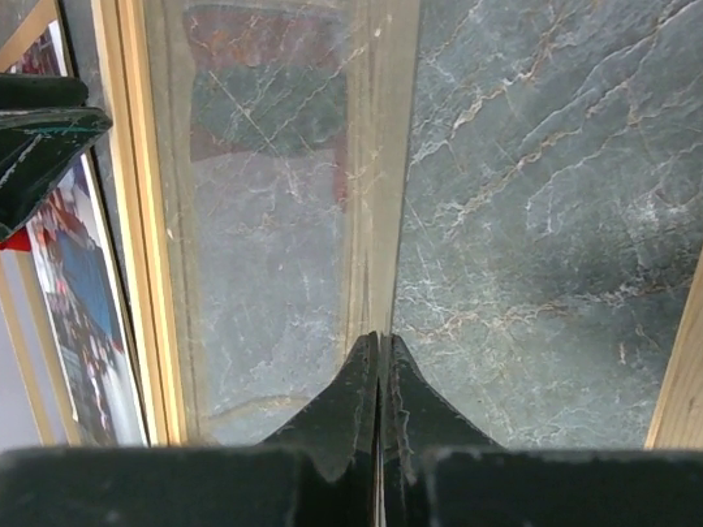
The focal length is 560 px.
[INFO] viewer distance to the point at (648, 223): 12.5cm.
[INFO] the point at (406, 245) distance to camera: 18.9cm.
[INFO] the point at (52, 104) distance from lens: 33.1cm.
